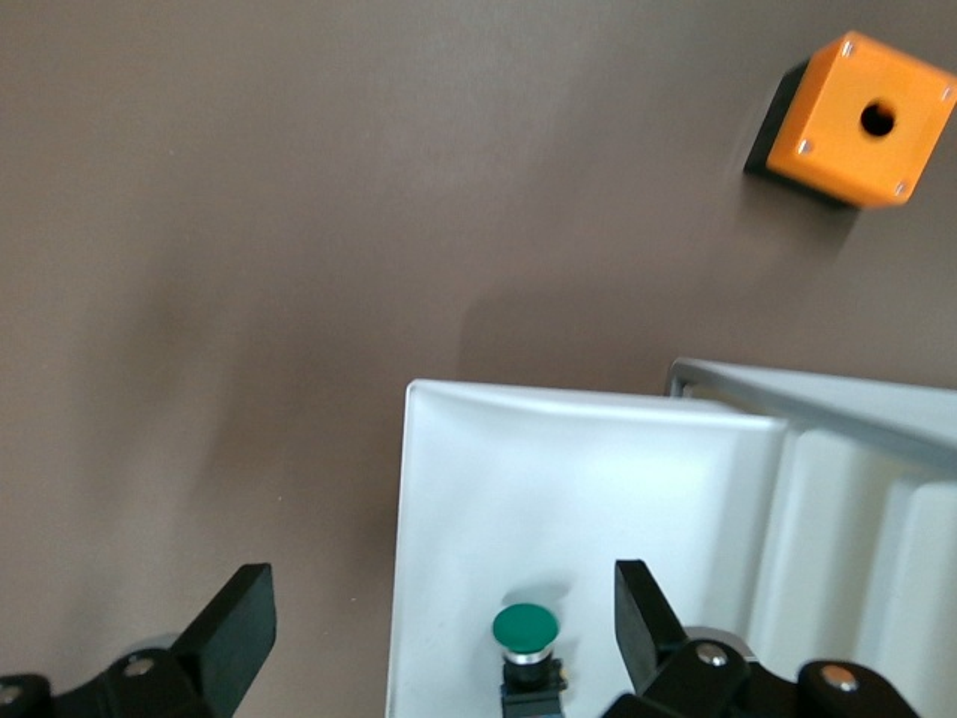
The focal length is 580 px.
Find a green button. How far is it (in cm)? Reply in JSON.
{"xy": [527, 627], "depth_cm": 33.6}
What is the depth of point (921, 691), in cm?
22.9
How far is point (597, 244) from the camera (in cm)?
40.0
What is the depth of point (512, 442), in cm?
34.1
